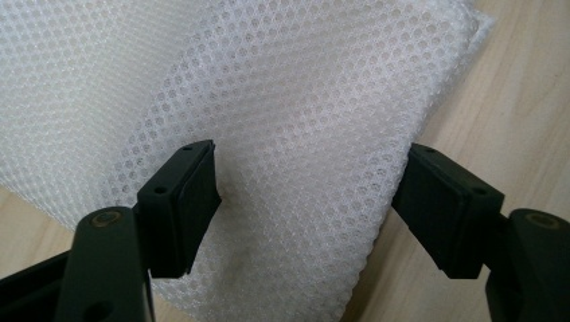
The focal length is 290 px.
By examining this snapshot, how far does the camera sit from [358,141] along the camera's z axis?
0.097 metres

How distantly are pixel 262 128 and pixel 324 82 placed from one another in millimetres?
26

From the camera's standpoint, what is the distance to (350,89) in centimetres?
9.9

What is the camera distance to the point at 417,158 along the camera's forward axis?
0.087 meters

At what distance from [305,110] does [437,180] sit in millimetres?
47

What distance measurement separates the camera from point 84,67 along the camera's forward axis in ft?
0.414

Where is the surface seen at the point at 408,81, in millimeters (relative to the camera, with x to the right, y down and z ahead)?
(40, -26, 95)

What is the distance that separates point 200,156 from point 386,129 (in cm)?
5.9

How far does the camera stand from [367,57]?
3.85 inches

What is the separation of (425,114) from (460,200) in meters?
0.035

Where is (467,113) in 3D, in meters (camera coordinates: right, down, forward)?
(0.075, -0.020, 0.119)

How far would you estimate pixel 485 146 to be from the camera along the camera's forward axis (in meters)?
0.117

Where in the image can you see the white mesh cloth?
[282, 113]

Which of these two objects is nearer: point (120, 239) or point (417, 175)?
point (120, 239)

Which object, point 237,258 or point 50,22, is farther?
point 50,22

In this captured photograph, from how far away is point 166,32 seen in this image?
0.120 meters

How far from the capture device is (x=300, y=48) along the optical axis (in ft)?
0.331

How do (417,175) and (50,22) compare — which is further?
(50,22)
